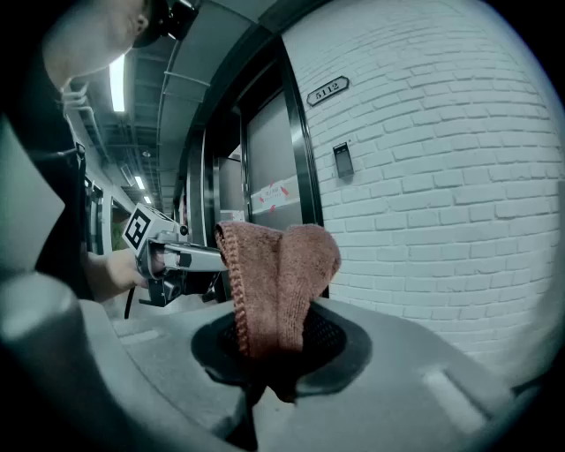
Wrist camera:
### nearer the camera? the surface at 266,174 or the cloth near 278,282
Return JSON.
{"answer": "cloth near 278,282"}

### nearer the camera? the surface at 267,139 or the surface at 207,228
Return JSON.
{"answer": "surface at 267,139"}

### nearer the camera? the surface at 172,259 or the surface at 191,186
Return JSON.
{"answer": "surface at 172,259"}

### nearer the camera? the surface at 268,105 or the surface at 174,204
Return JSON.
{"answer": "surface at 268,105"}

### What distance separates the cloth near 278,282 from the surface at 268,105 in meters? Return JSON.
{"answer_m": 1.71}

